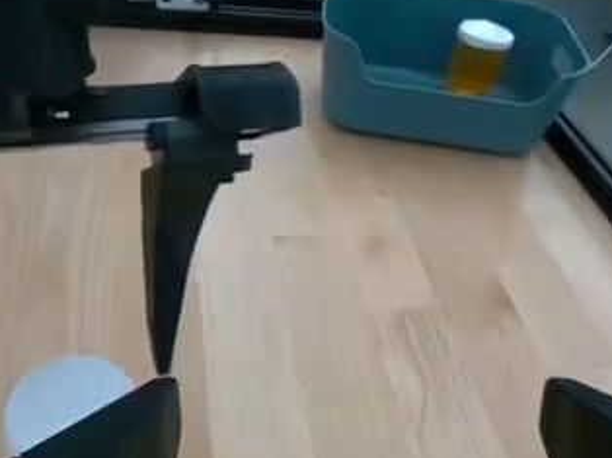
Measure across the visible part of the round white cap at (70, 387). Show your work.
Actual size ≈ 4.1 cm
Edge pixels: (4, 425), (112, 364)
Size in pixels = √((112 − 4)² + (425 − 364)²) = 124 px
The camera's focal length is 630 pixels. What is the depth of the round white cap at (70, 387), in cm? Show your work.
Distance = focal length × actual size ÷ size in pixels = 630 × 4.1 ÷ 124 = 20.8 cm
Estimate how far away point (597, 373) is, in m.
0.35
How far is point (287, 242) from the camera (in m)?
0.40
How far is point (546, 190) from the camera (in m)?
0.48
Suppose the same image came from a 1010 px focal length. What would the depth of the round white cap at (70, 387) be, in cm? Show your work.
Distance = focal length × actual size ÷ size in pixels = 1010 × 4.1 ÷ 124 = 33.4 cm
